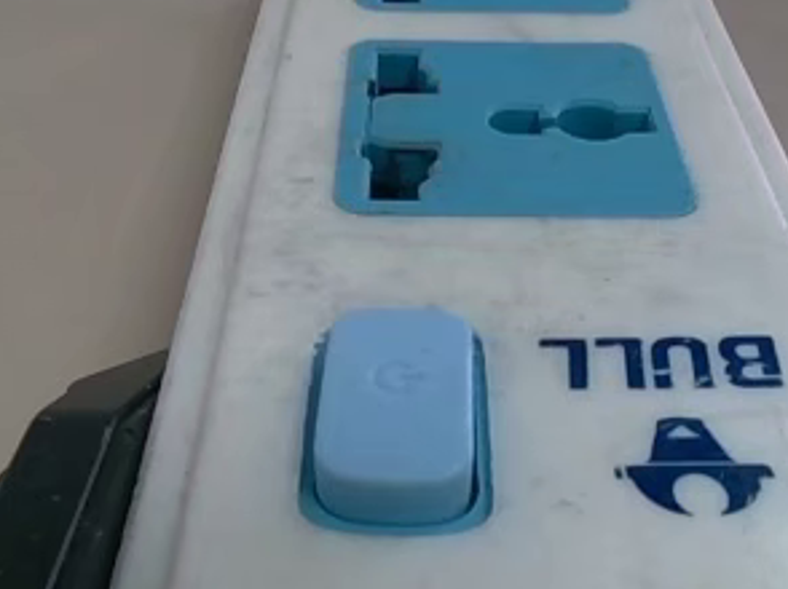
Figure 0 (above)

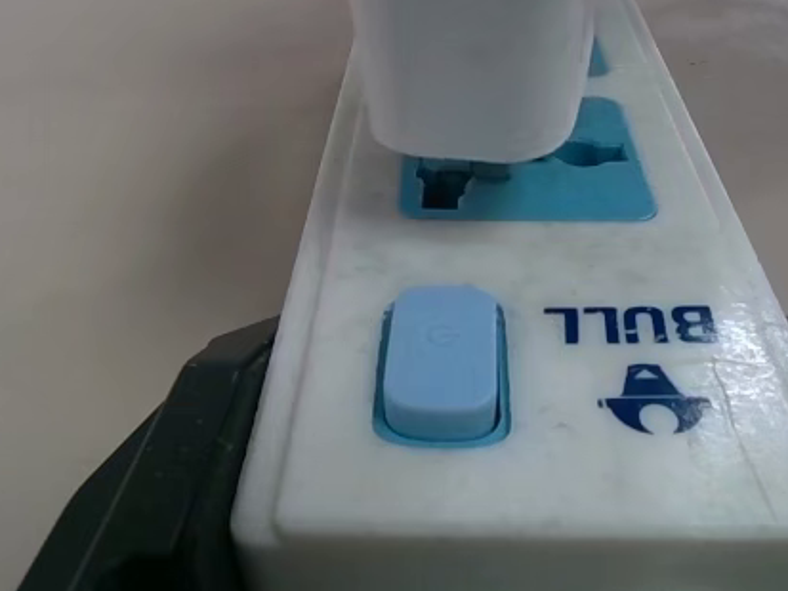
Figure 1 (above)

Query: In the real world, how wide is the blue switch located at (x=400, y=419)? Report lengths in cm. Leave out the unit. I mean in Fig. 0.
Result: 1.3
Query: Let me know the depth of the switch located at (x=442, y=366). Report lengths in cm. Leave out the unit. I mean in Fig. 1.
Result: 7.3
